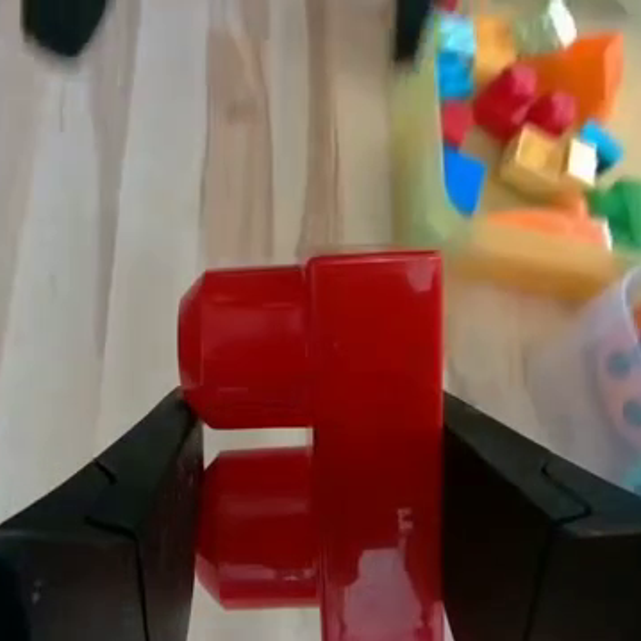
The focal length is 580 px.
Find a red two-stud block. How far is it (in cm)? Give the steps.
Position in the image: (502, 104)
Endpoints: (486, 131), (529, 66)
Apparent size = √((529 - 486)² + (131 - 66)²) = 78 px
True size ≈ 4.9 cm
Distance from the camera = focal length · true size / apparent size = 580 · 4.9 / 78 = 36.4 cm
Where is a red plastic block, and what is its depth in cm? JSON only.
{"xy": [308, 340], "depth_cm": 8.3}
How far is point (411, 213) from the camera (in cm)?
33.2
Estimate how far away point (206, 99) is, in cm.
36.0
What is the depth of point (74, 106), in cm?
33.4
